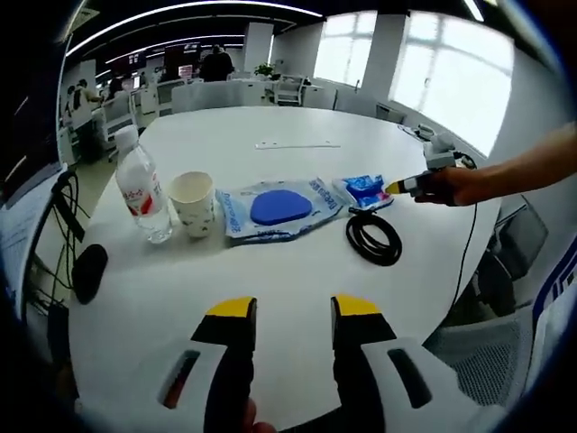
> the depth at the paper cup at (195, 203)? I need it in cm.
Roughly 20.7 centimetres from the viewpoint.
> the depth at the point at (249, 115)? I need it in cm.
Roughly 76.7 centimetres from the viewpoint.
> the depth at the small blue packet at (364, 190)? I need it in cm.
Roughly 38.7 centimetres from the viewpoint.
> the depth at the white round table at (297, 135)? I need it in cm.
Roughly 62.8 centimetres from the viewpoint.
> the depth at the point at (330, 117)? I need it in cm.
Roughly 94.8 centimetres from the viewpoint.
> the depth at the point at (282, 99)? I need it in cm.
Roughly 289.7 centimetres from the viewpoint.
